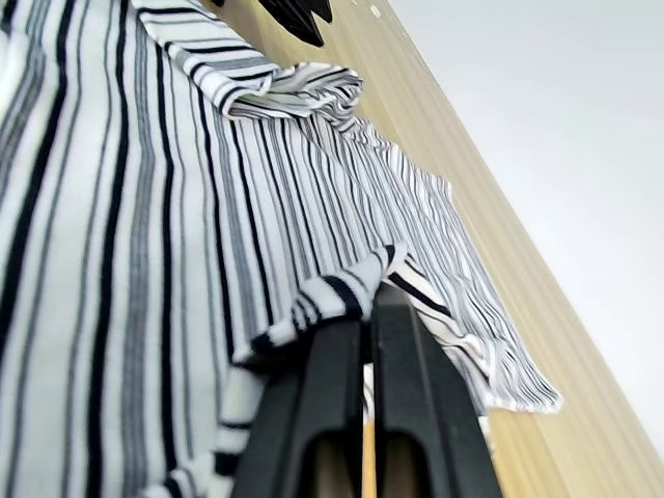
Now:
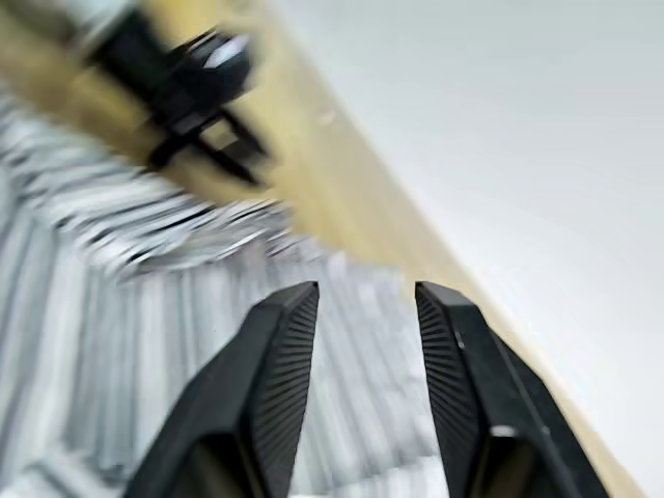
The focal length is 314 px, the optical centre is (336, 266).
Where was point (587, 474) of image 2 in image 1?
on the gripper
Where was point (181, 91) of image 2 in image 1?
out of view
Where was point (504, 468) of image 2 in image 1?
on the gripper
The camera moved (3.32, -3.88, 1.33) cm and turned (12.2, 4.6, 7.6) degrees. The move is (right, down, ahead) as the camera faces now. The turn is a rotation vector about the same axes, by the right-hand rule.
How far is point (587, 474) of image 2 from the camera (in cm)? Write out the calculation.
Match in image 1: it moves with the camera, so can't triangulate
Estimated depth ≈ 4.5 cm
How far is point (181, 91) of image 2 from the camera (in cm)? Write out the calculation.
Match in image 1: out of view, so can't triangulate
Estimated depth ≈ 24.5 cm
